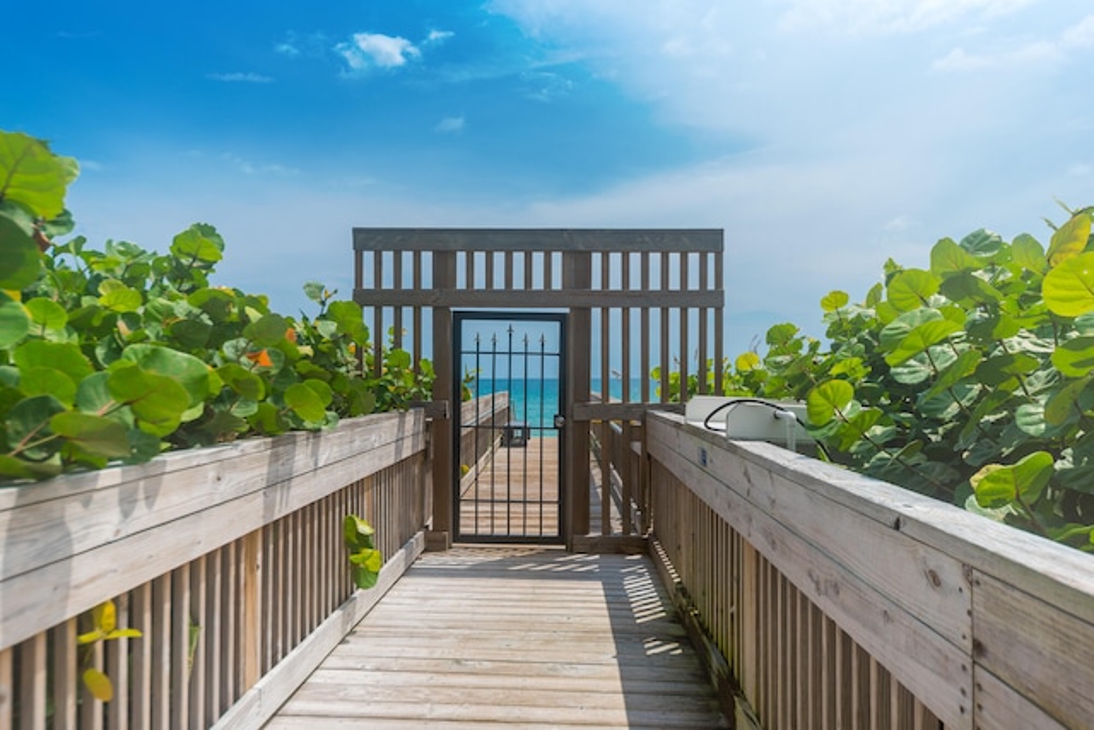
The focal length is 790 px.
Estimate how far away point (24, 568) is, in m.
2.474
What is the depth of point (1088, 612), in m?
1.921
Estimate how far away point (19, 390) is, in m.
2.503
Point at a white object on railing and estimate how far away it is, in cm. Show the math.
Location: (751, 419)
Opposite edges: (684, 409), (812, 438)
Size in pixels = √((812 - 684)² + (438 - 409)²) = 131 px
Real size ≈ 62.7 cm
Depth = focal length · real size / size in pixels = 790 · 62.7 / 131 = 378.1 cm
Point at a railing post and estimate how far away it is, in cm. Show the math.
Location: (252, 611)
Opposite edges: (250, 688), (255, 530)
Size in pixels = √((255 - 250)² + (688 - 530)²) = 158 px
Real size ≈ 72.4 cm
Depth = focal length · real size / size in pixels = 790 · 72.4 / 158 = 362.0 cm
